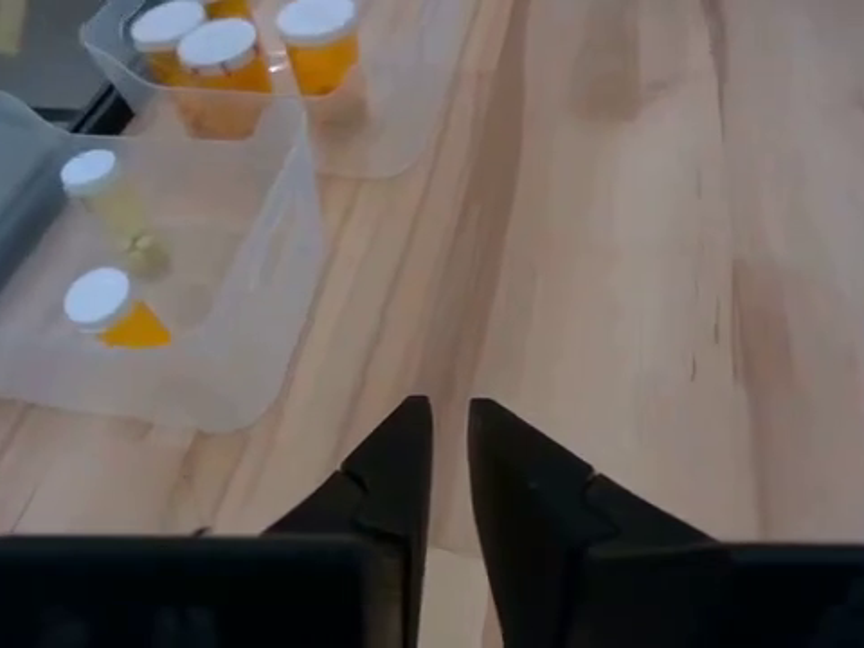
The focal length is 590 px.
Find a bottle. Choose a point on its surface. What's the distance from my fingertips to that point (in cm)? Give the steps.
Where the fingertips would meet: at (459, 432), depth ≈ 11.0 cm
Bottle: at (96, 182), depth ≈ 26.8 cm
Ahead = object depth - fingertip depth = 26.8 - 11.0 = 15.8 cm
Right of the fingertips ≈ -15.3 cm
Down from the fingertips ≈ -8.8 cm
Total distance = sqrt(ahead^2 + right^2 + down^2) = sqrt(15.8^2 + (-15.3)^2 + (-8.8)^2) = 23.7 cm
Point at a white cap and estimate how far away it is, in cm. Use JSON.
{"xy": [159, 27], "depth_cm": 33.5}
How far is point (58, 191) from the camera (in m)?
0.357
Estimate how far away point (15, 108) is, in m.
0.300
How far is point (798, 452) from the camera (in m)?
0.230
